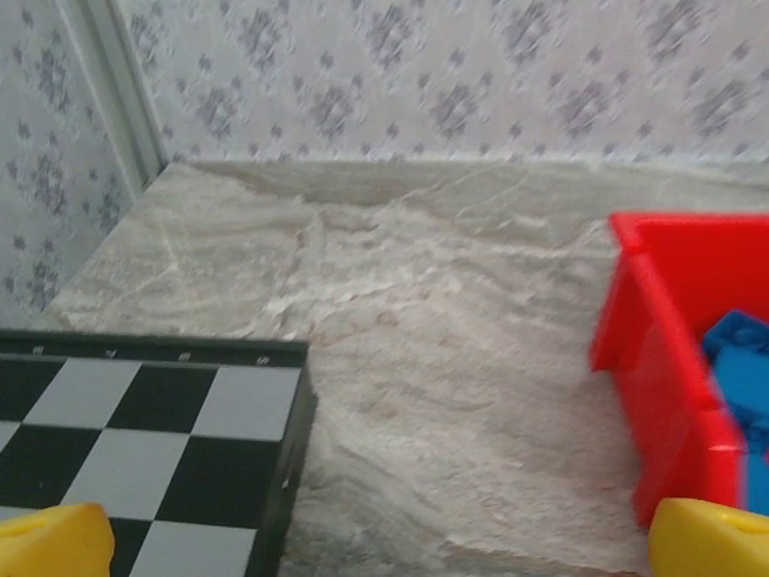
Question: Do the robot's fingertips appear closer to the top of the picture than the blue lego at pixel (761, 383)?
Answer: No.

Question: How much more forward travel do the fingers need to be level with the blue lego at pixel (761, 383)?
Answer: 13.8 cm.

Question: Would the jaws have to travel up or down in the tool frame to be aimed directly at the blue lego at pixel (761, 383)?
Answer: Down.

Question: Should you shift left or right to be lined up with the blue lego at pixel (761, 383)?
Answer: Right.

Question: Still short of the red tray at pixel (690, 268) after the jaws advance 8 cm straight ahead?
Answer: Yes.

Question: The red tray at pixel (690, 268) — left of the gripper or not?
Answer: No.

